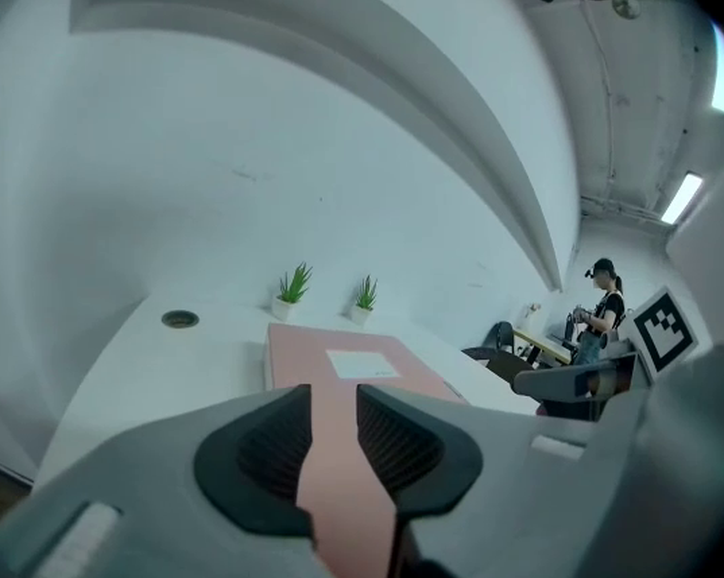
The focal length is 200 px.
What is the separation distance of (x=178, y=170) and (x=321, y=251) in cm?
36.4

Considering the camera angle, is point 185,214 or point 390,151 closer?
point 185,214

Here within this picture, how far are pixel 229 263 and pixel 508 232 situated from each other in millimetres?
1382

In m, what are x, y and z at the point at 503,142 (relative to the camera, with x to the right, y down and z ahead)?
(0.528, -0.525, 0.577)

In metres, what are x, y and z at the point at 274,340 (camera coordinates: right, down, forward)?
(-0.112, 0.067, 0.244)

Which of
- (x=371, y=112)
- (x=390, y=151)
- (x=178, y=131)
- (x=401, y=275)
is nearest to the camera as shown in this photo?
(x=178, y=131)

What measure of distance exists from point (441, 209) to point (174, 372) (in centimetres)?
82.7

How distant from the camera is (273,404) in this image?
0.256 feet

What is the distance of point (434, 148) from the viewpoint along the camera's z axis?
59.0cm

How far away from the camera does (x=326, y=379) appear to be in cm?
20.9

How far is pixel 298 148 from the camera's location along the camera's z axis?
38.3 cm

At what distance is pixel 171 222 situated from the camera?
291mm

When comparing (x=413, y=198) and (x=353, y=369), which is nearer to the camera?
(x=353, y=369)

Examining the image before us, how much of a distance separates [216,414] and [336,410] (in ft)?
0.43

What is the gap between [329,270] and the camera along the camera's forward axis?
1.717ft

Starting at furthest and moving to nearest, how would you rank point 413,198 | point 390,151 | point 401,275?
point 401,275 > point 413,198 > point 390,151

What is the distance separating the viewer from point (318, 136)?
1.301ft

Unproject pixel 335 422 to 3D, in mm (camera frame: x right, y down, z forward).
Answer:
(-21, 117, 158)

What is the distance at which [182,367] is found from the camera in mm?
208

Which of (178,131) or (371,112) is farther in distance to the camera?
(371,112)

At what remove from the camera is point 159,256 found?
29.5 centimetres

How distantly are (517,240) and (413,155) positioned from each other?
108.3cm

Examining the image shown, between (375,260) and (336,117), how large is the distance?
39.2 cm
